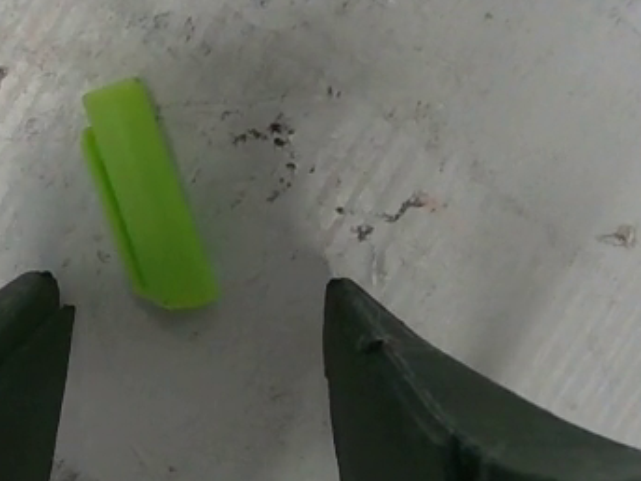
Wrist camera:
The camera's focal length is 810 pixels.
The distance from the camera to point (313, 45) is 148mm.
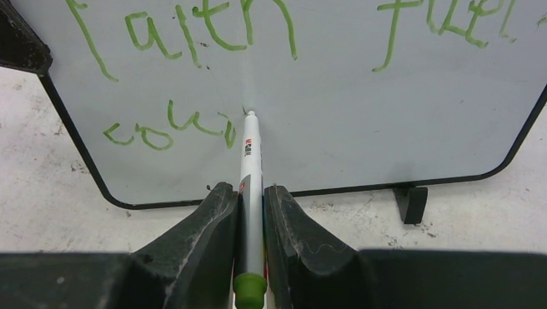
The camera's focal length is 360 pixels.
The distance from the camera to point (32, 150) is 306mm.
